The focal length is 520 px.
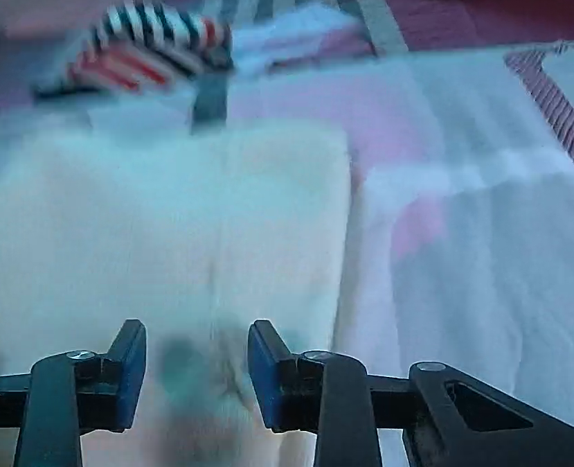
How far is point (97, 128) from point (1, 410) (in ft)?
1.034

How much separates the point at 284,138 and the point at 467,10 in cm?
94.0

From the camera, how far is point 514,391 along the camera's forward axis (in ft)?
0.564

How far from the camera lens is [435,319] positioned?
0.200 metres

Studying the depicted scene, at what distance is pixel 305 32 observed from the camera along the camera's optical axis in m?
0.946

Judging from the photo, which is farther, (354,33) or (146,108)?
(354,33)

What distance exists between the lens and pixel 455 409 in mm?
77

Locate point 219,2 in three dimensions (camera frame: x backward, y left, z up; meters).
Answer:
(-1.288, 0.168, 0.625)

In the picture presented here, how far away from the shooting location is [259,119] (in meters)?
0.322

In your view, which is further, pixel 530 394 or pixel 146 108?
pixel 146 108

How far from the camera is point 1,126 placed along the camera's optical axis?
394mm

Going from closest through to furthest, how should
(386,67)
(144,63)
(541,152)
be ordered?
(541,152)
(386,67)
(144,63)

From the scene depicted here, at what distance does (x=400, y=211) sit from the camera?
9.64 inches

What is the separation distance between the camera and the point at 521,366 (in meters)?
0.179

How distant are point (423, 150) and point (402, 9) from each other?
0.903 metres

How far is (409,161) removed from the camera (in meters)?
0.271

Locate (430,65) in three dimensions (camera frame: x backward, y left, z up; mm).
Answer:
(-344, -105, 117)

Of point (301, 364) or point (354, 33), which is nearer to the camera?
point (301, 364)

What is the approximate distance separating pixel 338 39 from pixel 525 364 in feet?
2.759

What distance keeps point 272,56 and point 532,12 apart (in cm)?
57.9

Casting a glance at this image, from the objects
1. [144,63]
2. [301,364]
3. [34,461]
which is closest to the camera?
[34,461]

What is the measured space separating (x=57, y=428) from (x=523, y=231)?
0.711ft

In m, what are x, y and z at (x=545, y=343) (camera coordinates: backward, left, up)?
(-0.183, -0.104, -0.043)
